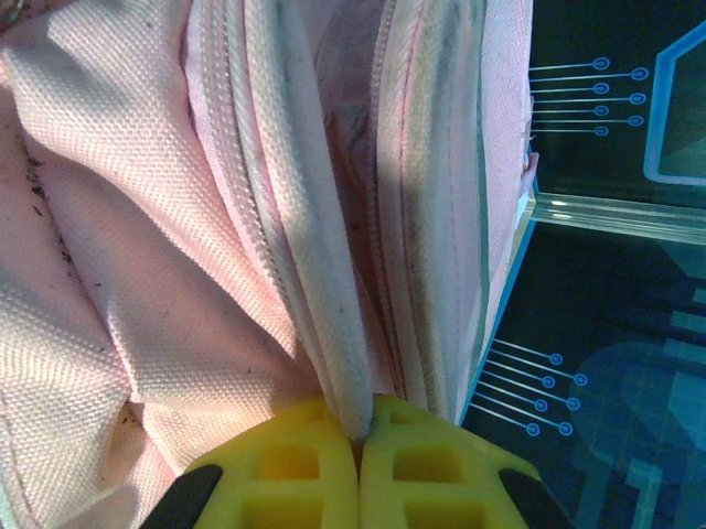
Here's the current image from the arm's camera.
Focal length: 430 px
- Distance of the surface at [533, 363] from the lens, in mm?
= 654
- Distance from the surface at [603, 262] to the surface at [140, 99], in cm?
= 74.2
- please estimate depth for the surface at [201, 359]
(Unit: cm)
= 8.3
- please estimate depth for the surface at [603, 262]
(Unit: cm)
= 67.4
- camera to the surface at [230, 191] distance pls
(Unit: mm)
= 70
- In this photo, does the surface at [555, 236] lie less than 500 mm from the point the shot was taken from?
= No
